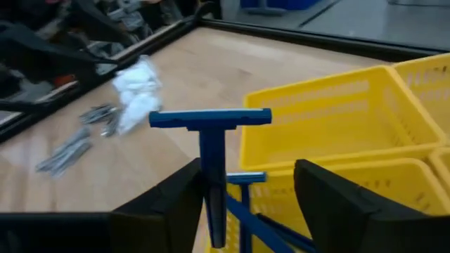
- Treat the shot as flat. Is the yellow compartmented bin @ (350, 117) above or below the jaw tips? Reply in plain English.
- In the shot, the yellow compartmented bin @ (350, 117) is above the jaw tips.
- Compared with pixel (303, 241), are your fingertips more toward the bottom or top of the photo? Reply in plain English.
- The fingertips are closer to the top edge than pixel (303, 241).
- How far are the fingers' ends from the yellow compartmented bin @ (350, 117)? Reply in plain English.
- The distance from the fingertips to the yellow compartmented bin @ (350, 117) is 22 cm.
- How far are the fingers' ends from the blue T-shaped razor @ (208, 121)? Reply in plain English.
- The distance from the fingertips to the blue T-shaped razor @ (208, 121) is 4 cm.
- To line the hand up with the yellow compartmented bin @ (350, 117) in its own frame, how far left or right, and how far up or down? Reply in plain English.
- The sideways and vertical offset from the gripper's axis to the yellow compartmented bin @ (350, 117) is 14 cm right and 3 cm down.
